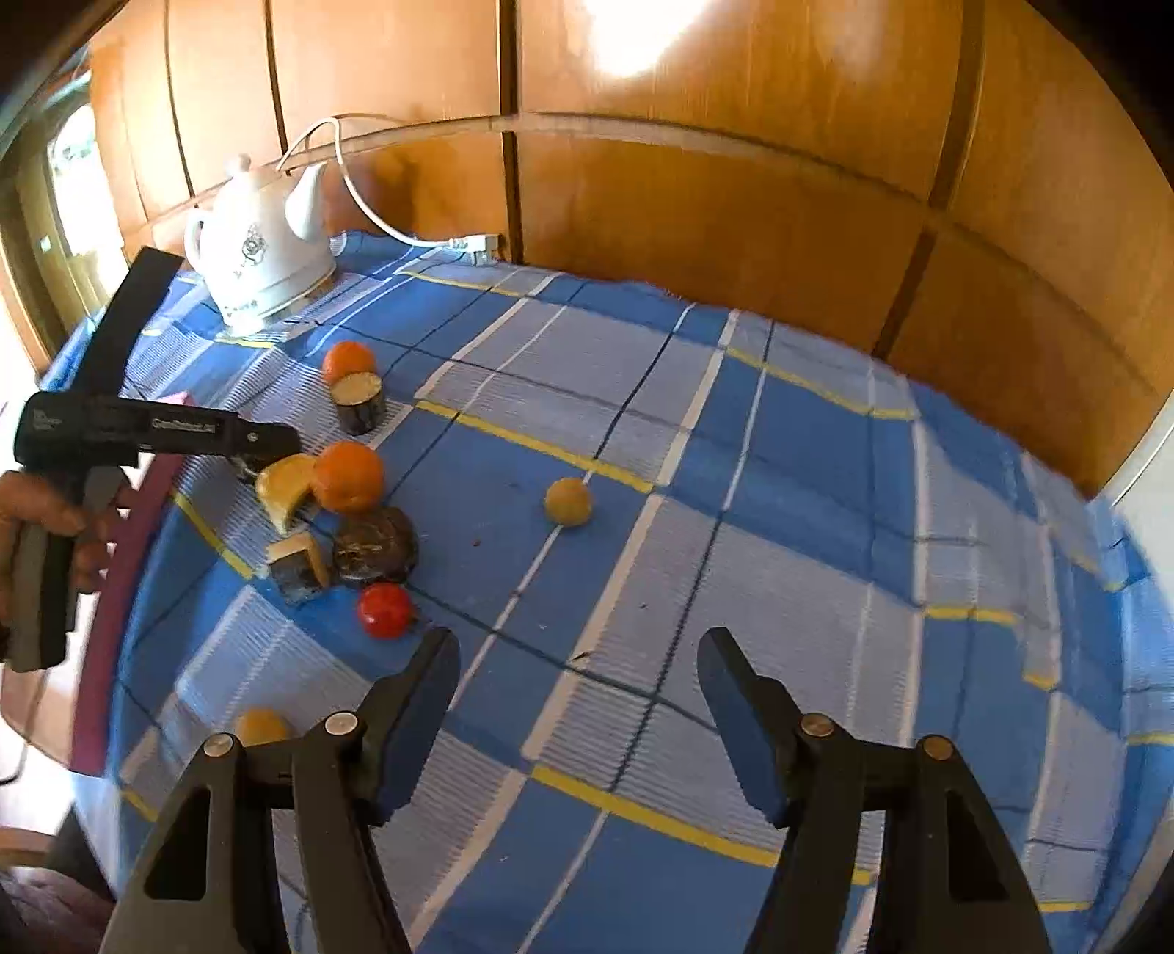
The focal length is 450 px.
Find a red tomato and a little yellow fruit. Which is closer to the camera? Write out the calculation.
Red tomato: at (385, 607), depth ≈ 18.0 cm
Little yellow fruit: at (569, 501), depth ≈ 22.2 cm
Compare the depths: 18.0 < 22.2
Closer to the camera: red tomato
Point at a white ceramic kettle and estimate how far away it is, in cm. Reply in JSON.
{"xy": [258, 249], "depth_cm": 29.9}
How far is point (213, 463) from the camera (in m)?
0.232
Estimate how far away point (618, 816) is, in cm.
14.6
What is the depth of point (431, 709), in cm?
8.5
